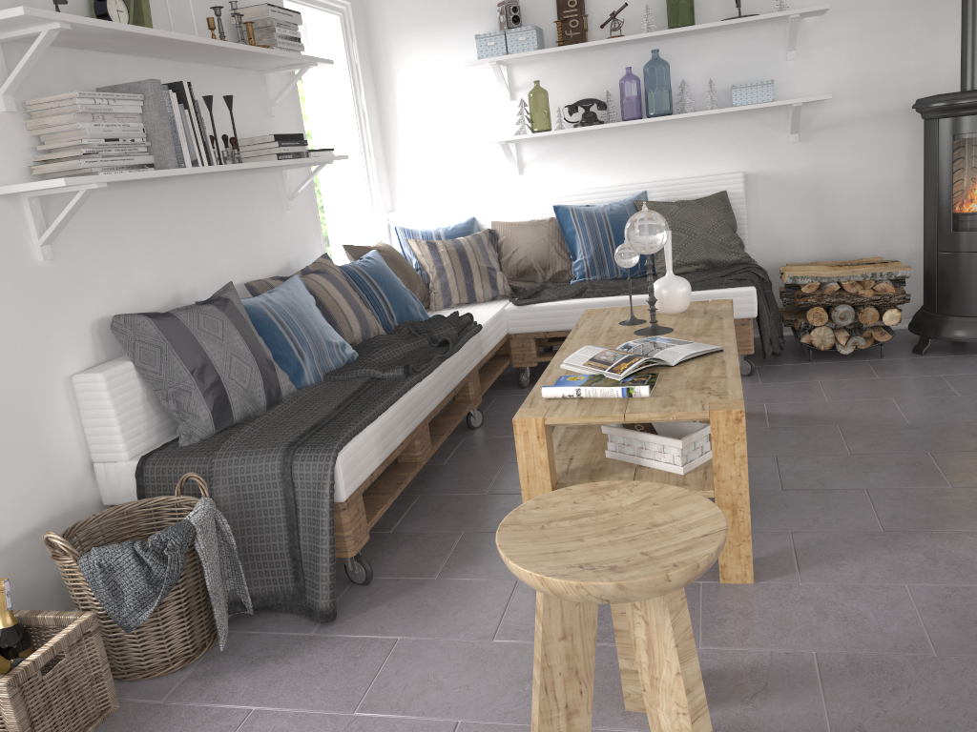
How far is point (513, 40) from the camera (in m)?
4.50
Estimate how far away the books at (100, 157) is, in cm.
252.7
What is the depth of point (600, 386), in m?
2.42
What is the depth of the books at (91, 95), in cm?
246.7
